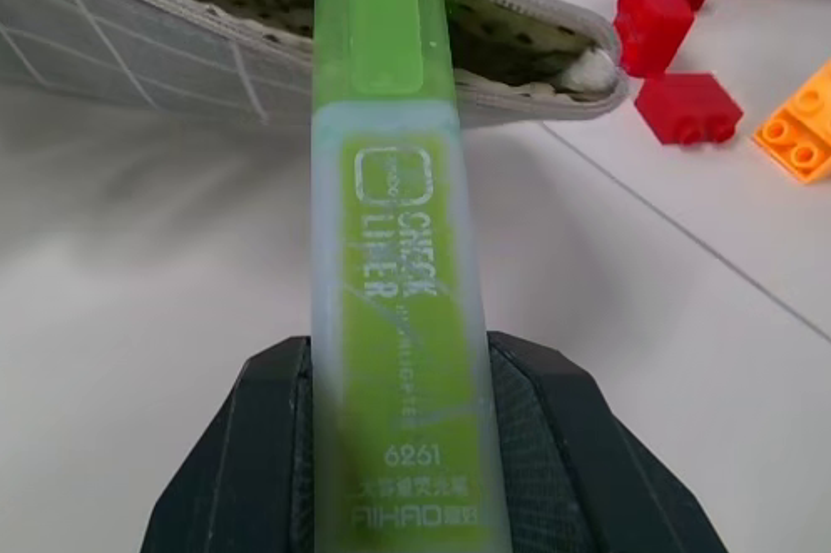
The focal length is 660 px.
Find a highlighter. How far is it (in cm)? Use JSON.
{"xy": [400, 243], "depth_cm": 9.3}
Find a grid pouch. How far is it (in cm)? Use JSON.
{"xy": [144, 7], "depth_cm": 13.1}
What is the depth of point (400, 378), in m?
0.084
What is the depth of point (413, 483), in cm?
7.9
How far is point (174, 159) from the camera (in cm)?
23.3
